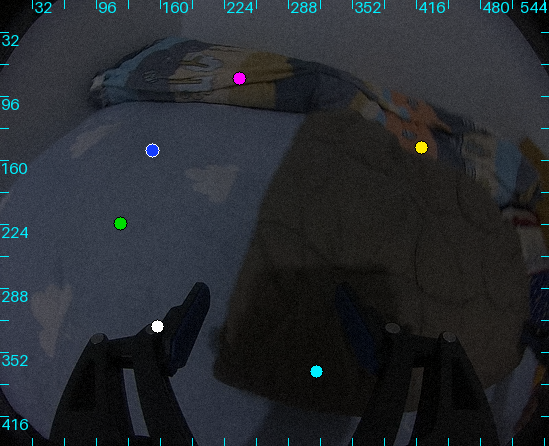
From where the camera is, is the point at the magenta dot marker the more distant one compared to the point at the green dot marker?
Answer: Yes
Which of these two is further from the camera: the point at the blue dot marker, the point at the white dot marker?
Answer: Probably the point at the blue dot marker.
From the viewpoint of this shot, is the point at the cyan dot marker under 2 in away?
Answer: No
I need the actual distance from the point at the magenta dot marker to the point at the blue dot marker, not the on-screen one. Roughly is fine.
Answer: I'd say 11 in.
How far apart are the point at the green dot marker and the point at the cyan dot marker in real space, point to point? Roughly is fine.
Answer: Looks like 10 in.
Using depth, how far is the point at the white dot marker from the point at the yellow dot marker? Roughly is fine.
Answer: Approximately 23 in.
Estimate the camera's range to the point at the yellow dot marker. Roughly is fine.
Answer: Close to 16 in.
